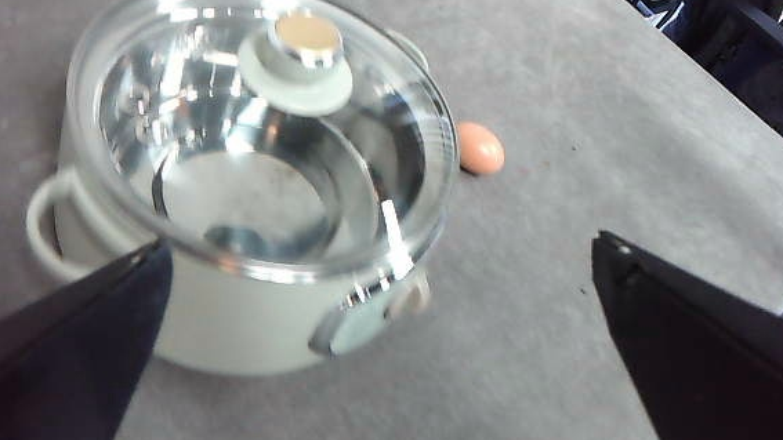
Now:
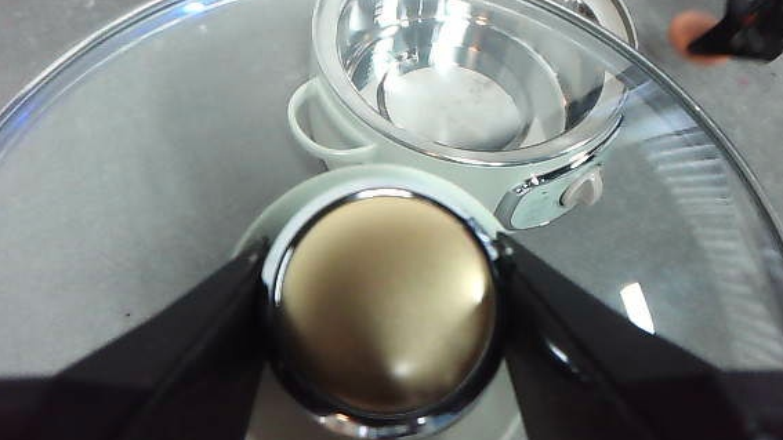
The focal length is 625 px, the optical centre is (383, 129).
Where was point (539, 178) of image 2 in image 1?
[365, 291]
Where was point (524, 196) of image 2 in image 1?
[347, 314]
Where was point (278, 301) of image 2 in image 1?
moved
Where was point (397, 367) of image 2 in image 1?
out of view
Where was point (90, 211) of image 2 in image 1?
out of view
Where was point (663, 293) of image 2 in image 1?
[483, 403]
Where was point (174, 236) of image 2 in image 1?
out of view
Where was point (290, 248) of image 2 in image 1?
moved
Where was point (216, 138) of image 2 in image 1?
out of view
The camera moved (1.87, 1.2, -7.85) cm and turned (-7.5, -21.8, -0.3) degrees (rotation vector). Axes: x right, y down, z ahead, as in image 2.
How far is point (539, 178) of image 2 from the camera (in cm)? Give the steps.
Same point in image 1: (365, 291)
Lens distortion: small
Without the rotation = (365, 291) rotated by (7.5, 21.8, 0.3) degrees = (609, 213)
Shift in x = 609 − 539 = 70 px
Pixels from centre = 609 − 383 = 226 px
Depth = (focal length × move right − pixels from centre × move ahead) / shift = (625 × 1.87 − 226 × (-7.85)) / 70 = (1168.75 − (-1774.1)) / 70 = 2942.85 / 70 = 42.0 cm
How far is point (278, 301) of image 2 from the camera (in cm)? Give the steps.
Same point in image 1: it moved, so can't triangulate
Estimated depth ≈ 10.7 cm
